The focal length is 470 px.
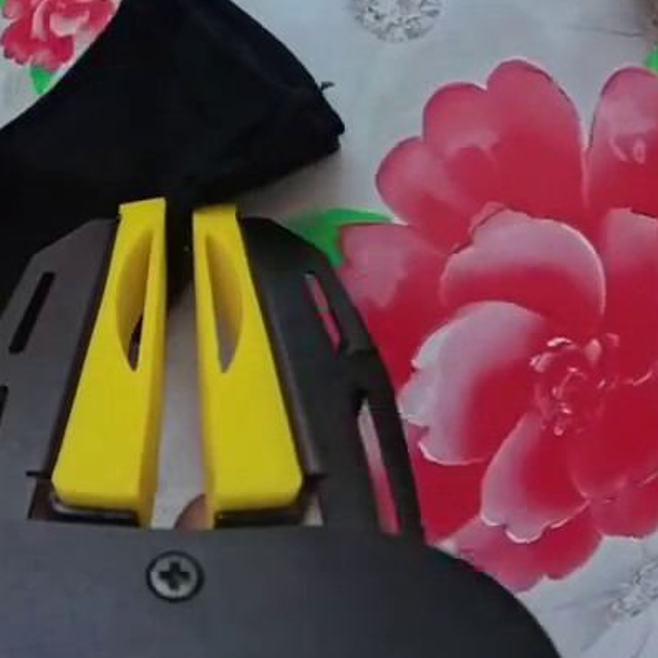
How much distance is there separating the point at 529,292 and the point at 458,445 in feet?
0.226

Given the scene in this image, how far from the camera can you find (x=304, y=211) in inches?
7.72

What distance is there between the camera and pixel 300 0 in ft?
0.591

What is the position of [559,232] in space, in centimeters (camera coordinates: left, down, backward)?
(-9.9, -3.4, -19.1)

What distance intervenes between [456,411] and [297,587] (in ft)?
0.531

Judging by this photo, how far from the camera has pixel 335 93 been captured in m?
0.187

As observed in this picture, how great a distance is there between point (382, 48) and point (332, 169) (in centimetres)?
5.9

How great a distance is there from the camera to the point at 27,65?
7.56 inches

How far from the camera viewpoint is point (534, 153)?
0.609ft

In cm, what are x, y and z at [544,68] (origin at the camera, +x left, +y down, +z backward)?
(-10.2, -10.1, -17.9)

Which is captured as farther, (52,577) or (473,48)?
(473,48)

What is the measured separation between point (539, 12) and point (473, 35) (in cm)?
3.6

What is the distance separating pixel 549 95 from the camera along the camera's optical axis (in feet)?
0.594

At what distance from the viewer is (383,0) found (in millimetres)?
178

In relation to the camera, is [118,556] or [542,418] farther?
[542,418]

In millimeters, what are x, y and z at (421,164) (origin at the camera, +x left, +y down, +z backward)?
(-41, -65, -190)

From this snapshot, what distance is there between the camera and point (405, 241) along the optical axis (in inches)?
7.70

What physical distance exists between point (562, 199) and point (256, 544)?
0.610 feet

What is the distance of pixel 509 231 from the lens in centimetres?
19.2

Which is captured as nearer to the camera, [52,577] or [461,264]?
[52,577]

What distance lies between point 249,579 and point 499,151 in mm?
185
